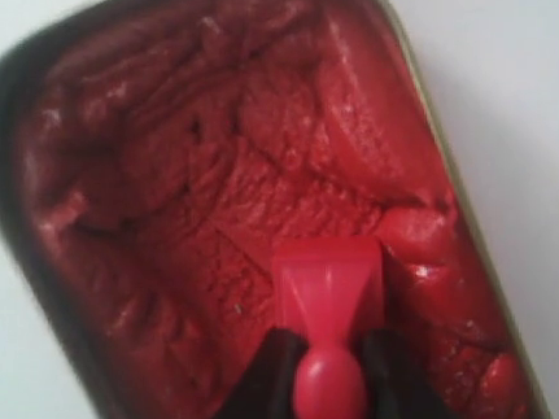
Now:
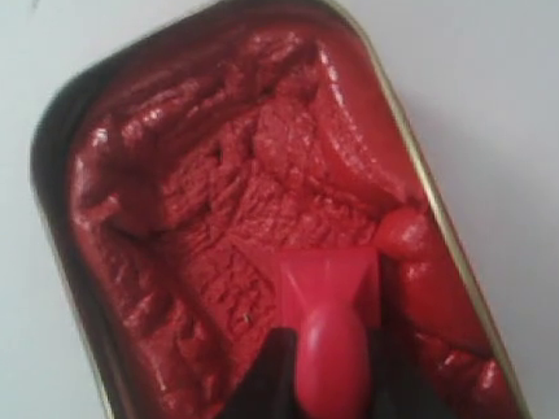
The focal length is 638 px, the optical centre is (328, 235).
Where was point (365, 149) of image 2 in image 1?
moved
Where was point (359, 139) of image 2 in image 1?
moved
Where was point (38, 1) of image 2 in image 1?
out of view
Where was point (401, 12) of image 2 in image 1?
out of view
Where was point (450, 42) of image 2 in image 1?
out of view
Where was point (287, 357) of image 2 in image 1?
on the gripper
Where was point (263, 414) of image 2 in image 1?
on the gripper
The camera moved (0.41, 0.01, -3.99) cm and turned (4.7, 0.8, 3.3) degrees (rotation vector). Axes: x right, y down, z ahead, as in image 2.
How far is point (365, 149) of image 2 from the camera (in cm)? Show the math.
In image 1: it moved, so can't triangulate
Estimated depth ≈ 12.4 cm
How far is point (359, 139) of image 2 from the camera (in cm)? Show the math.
In image 1: it moved, so can't triangulate
Estimated depth ≈ 12.4 cm
